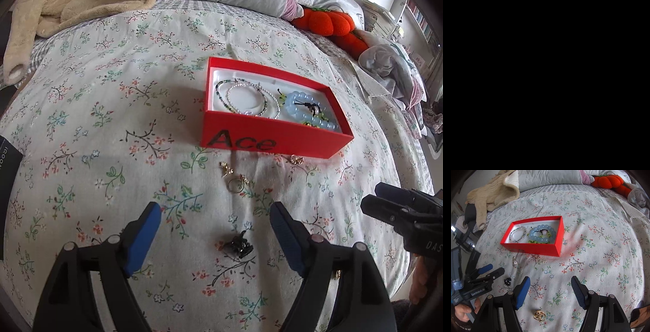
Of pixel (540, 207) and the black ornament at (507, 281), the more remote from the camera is pixel (540, 207).
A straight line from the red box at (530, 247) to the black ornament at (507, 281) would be 122 mm long.
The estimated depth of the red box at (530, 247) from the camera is 178 mm.
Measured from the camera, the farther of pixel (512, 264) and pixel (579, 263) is pixel (512, 264).
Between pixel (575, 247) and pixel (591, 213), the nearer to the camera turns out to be pixel (575, 247).
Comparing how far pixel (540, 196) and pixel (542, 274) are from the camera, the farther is pixel (540, 196).
